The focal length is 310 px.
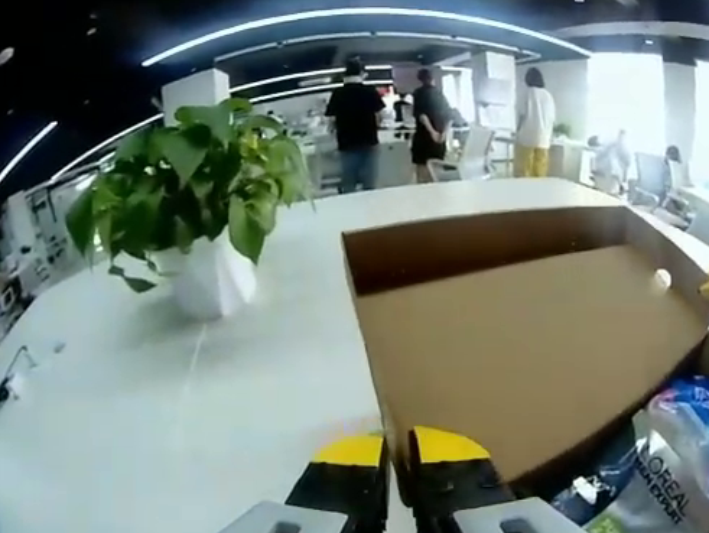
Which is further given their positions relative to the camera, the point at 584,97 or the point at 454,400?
the point at 584,97

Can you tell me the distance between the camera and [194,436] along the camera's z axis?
238mm

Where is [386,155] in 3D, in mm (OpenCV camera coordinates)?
(276, -1067, 2779)

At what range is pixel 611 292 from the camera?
7.06 inches

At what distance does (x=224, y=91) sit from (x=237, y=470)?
19.963 ft

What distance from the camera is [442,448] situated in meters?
0.082

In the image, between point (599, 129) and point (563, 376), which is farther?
point (599, 129)

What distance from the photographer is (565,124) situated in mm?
3814

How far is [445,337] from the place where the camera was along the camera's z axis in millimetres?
173

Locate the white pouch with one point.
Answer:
[662,497]

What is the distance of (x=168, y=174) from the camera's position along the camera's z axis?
0.282 meters

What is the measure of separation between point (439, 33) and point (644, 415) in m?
5.954

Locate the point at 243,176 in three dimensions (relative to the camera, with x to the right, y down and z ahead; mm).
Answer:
(-148, -118, 372)

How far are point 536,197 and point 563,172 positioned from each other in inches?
142.99

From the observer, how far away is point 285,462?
211 millimetres

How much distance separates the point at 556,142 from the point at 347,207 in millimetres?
3978

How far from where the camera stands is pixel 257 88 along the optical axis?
537.1 centimetres

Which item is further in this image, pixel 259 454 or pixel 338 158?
pixel 338 158
